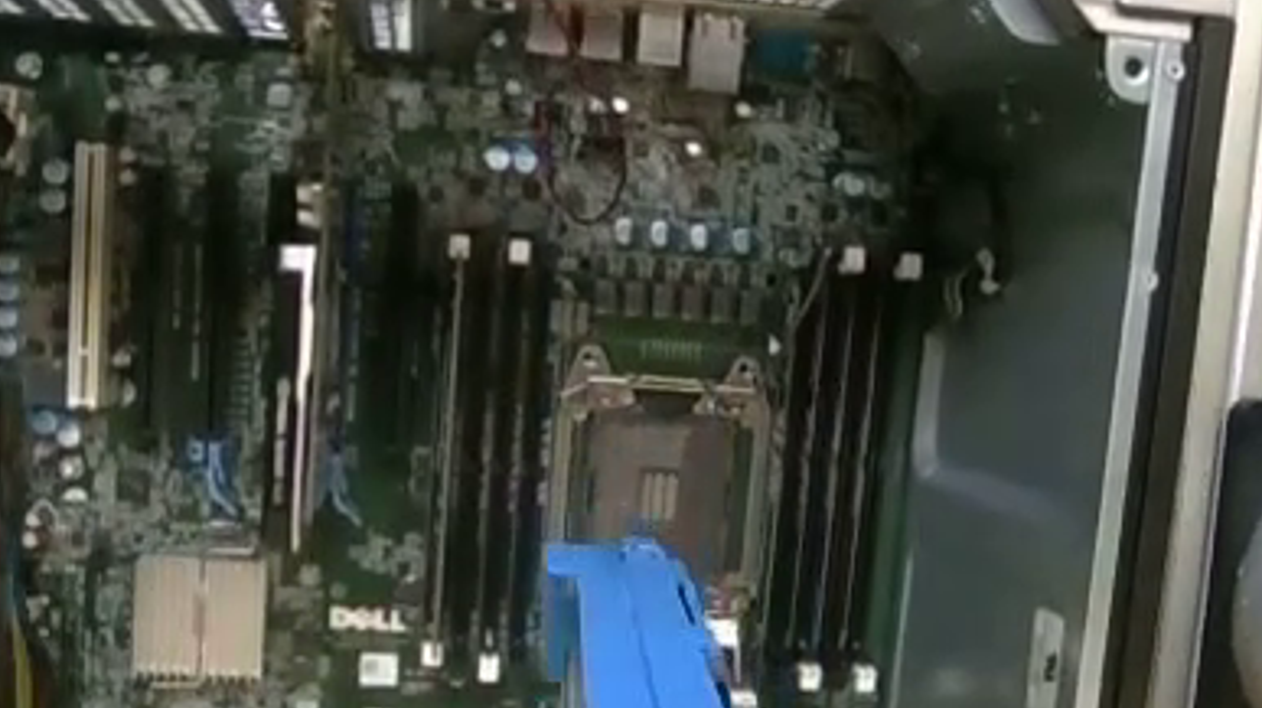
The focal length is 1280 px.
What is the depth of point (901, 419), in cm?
46.2
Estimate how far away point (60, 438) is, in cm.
42.3
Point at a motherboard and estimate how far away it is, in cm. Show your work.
Position in the image: (357, 334)
Edges: (17, 465), (888, 440)
Size in the image = √((888 - 17)² + (465 - 440)²) = 871 px
Actual size ≈ 30.3 cm
Depth = focal length · actual size / size in the image = 1280 · 30.3 / 871 = 44.5 cm
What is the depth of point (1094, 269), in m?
0.336
